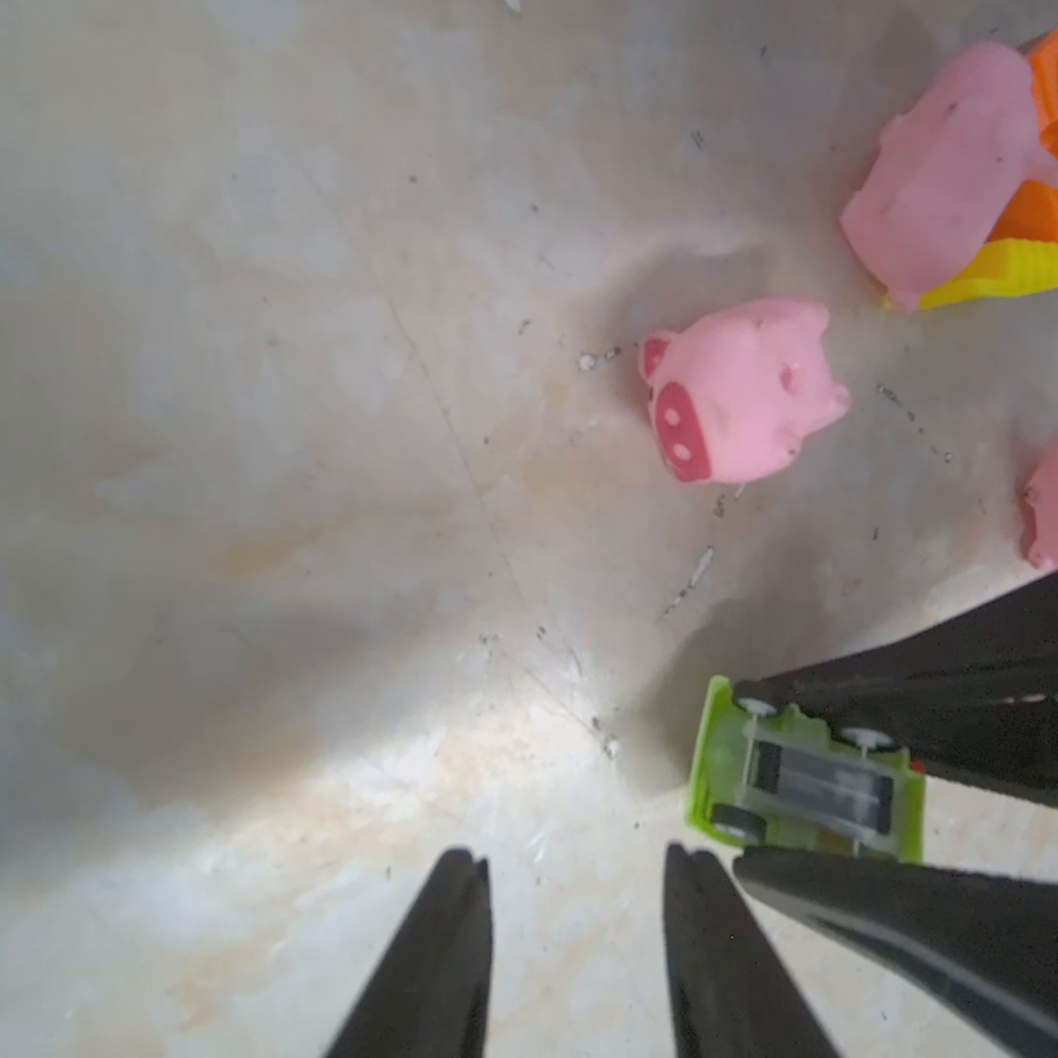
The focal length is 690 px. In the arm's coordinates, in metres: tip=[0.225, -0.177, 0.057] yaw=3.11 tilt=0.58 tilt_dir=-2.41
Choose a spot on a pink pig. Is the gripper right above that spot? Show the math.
Pink pig: at (743, 383)
Spot straight below the gripper: (451, 722)
Offset right in the image ≈ 0.046 m
Offset up in the image ≈ 0.060 m
Image right, in the arm's axes = (cos(yaw), sin(yaw)) = (cos(3.11), sin(3.11)) = (-1.000, 0.032)
Image up, in the arm's axes = (-sin(yaw), cos(yaw)) = (-0.032, -1.000)
Move = offset right × image right + offset up × image up = 0.046 × (-1.000, 0.032) + 0.060 × (-0.032, -1.000) = (-0.048, -0.059) m
New position = tip + move = (0.225, -0.177) + (-0.048, -0.059) = (0.177, -0.236) m
Distance to move = √((-0.048)² + (-0.059)²) = 0.076 m
Lined up (within 0.02 m)? 0.076 ≥ 0.02, so no
